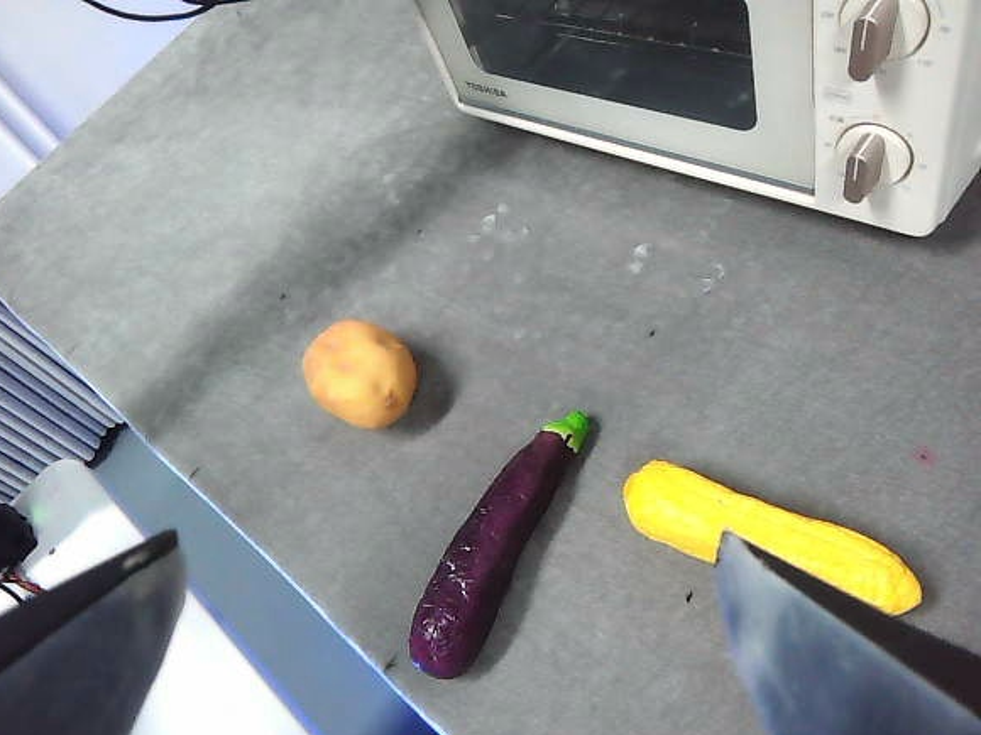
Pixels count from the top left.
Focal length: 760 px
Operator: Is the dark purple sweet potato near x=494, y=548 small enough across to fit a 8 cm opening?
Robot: yep
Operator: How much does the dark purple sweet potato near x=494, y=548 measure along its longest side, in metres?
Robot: 0.153 m
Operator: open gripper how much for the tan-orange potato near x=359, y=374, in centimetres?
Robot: 7.6 cm
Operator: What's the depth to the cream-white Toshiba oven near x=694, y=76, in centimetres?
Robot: 42.3 cm
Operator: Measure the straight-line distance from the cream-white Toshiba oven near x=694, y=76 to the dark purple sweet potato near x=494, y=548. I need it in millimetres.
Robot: 281 mm
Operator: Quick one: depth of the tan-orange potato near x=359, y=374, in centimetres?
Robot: 45.7 cm
